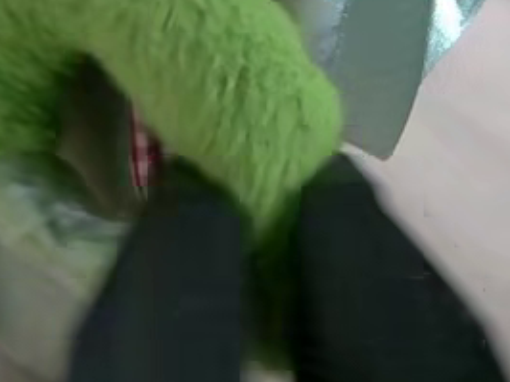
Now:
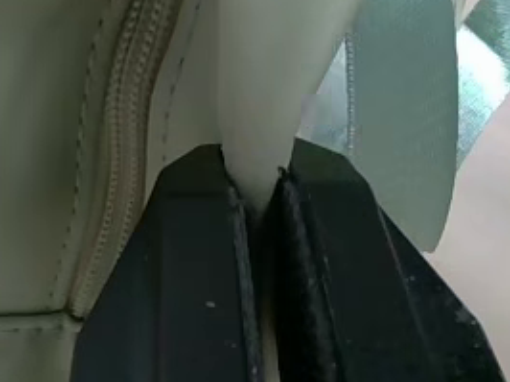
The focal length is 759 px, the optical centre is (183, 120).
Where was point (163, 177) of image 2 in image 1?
on the gripper
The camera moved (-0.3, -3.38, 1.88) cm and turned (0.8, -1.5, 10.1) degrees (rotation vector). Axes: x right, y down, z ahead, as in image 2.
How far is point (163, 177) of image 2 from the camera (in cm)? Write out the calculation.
In image 1: it moves with the camera, so can't triangulate
Depth by eye ≈ 8.2 cm
